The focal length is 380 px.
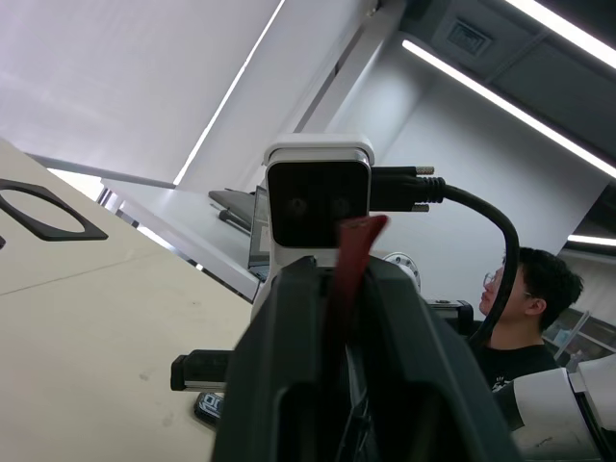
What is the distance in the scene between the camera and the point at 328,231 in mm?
164

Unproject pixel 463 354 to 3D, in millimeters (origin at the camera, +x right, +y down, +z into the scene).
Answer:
(26, 21, 64)

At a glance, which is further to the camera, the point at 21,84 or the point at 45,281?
the point at 21,84

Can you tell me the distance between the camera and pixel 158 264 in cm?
60.9

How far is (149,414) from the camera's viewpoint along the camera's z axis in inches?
12.04

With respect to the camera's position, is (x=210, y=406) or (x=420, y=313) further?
(x=210, y=406)

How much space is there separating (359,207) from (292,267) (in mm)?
76

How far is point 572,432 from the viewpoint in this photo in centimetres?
25.7

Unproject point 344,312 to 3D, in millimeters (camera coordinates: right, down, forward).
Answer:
(7, 16, 76)

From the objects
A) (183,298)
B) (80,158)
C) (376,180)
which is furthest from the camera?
(80,158)

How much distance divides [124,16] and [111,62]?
11.5 centimetres

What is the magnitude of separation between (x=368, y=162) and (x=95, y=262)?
45.5cm

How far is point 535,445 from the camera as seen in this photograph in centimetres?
27.2

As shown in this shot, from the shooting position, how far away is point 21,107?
0.807 m

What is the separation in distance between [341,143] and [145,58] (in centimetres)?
113.2

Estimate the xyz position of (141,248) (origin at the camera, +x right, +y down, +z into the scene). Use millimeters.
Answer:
(-276, 29, 628)

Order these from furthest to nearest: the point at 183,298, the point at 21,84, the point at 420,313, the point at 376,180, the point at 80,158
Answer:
the point at 80,158 > the point at 21,84 > the point at 183,298 > the point at 376,180 > the point at 420,313

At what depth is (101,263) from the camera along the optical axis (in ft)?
1.615

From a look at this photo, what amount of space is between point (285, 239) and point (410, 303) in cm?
10.5

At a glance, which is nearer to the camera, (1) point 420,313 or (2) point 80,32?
(1) point 420,313

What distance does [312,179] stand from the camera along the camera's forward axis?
0.151 meters

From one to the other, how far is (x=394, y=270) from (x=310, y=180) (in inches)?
3.17

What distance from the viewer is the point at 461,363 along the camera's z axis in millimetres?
62
